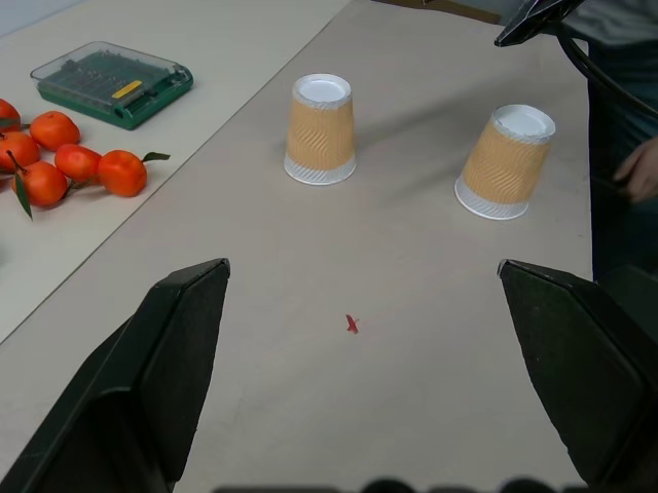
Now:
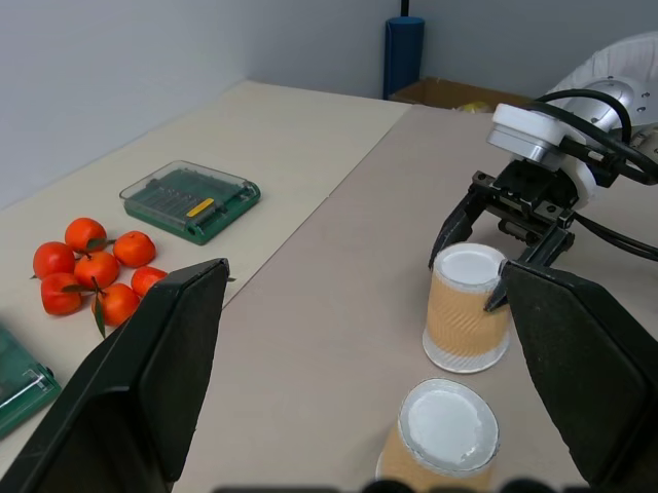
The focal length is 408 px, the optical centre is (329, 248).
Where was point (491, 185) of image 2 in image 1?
moved
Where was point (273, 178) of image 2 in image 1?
[207, 65]
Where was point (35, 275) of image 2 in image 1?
out of view
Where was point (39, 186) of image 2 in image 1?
out of view
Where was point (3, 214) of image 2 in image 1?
out of view
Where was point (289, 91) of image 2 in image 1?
out of view
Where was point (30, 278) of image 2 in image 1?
out of view
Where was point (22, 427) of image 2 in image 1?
out of view
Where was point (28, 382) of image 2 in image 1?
out of view
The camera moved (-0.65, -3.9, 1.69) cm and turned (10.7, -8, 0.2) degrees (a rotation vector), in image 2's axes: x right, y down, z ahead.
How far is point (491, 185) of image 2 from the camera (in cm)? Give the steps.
Same point in image 1: it moved, so can't triangulate
Estimated depth: about 30.4 cm
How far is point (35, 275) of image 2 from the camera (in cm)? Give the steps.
Same point in image 1: out of view, so can't triangulate
Estimated depth: about 43.0 cm
